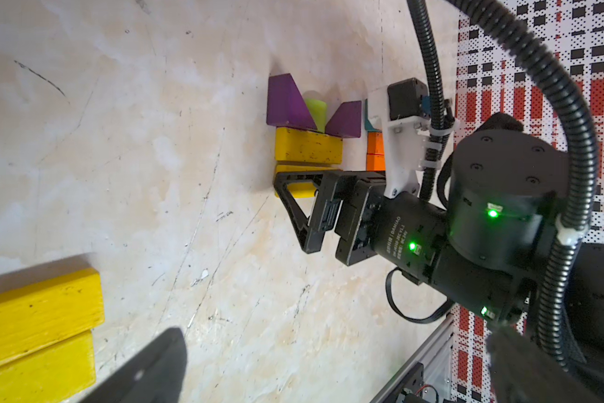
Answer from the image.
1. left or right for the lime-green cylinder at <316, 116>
left
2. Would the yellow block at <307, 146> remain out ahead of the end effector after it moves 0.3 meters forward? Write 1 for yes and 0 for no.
0
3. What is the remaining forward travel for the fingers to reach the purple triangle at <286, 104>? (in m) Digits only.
0.207
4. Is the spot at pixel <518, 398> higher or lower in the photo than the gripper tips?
lower
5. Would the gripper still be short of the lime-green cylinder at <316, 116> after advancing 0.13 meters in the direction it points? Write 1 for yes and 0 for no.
1
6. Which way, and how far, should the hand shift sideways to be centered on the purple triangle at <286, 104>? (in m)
left 0.044
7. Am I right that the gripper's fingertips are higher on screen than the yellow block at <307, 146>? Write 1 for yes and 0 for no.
0
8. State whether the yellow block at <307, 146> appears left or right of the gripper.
left
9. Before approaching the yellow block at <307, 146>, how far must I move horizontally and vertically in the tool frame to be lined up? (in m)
left 0.029, then down 0.035
